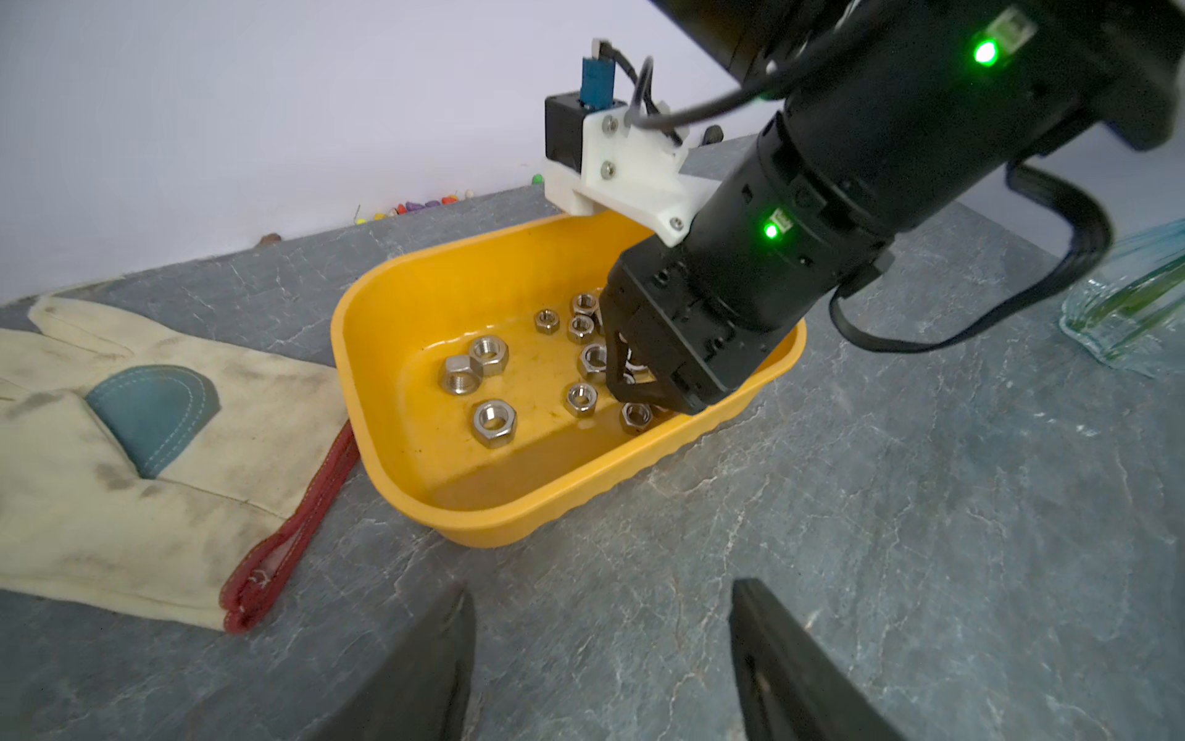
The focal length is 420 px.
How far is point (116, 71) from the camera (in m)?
0.264
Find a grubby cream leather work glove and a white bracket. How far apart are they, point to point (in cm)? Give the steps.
Grubby cream leather work glove: pixel (179, 451), depth ≈ 22.0 cm
White bracket: pixel (639, 186), depth ≈ 17.0 cm
Gap in the image plane ≈ 26.4 cm
Depth gap = 22.0 - 17.0 = 5.0 cm
Distance = √(gap in the image plane² + depth gap²) = √(26.4² + 5.0²) = 26.9 cm
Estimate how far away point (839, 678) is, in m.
0.065
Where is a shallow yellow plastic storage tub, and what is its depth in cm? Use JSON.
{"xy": [475, 286], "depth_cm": 27.8}
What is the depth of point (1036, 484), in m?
0.272
